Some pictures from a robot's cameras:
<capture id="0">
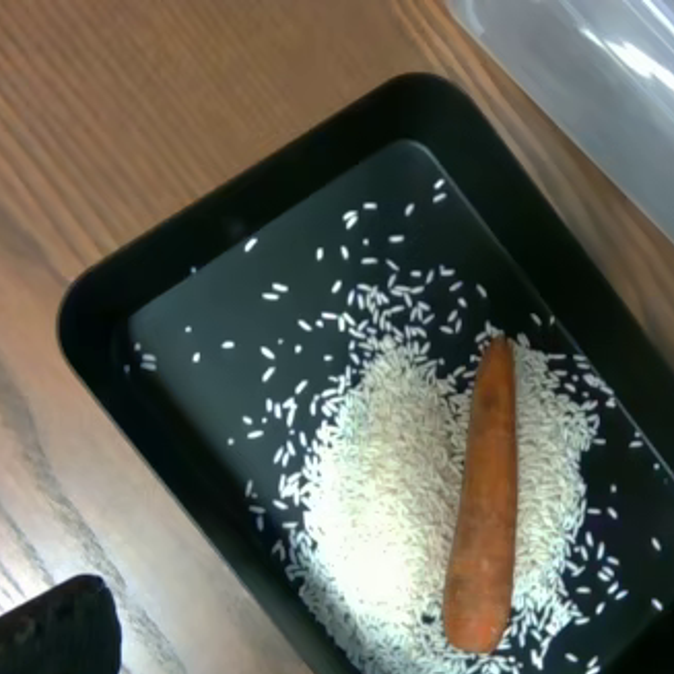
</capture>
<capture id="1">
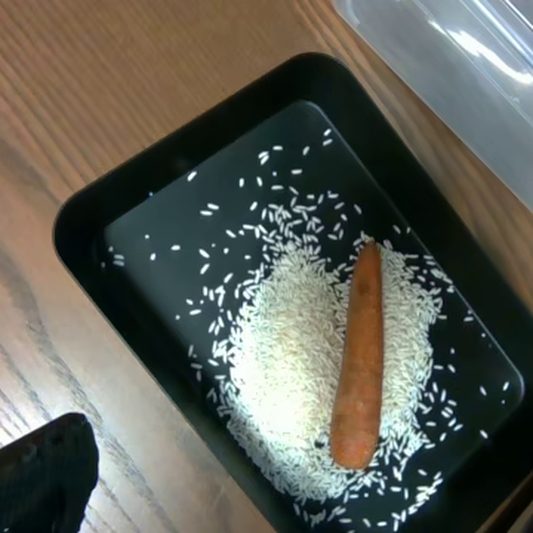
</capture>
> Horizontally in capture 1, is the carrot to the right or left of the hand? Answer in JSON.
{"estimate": "right"}
